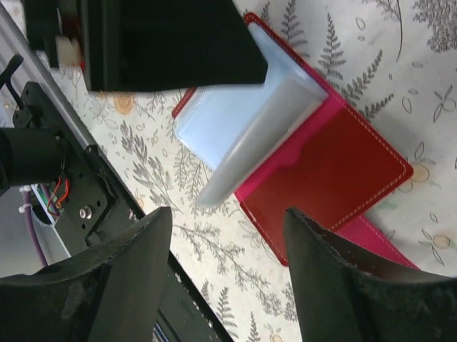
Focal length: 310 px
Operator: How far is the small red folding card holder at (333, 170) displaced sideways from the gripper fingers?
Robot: 2.8 in to the right.
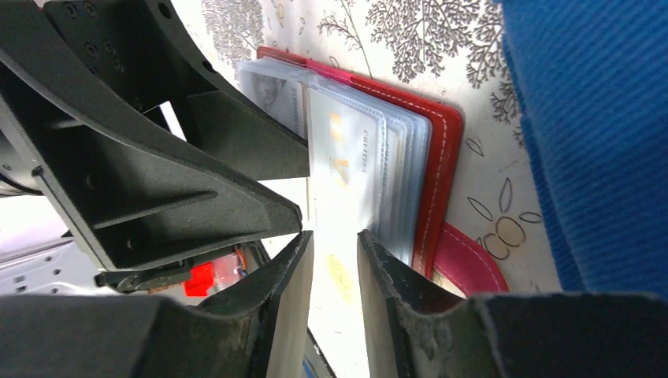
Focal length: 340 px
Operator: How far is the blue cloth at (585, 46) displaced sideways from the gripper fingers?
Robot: 1.4 in to the right.
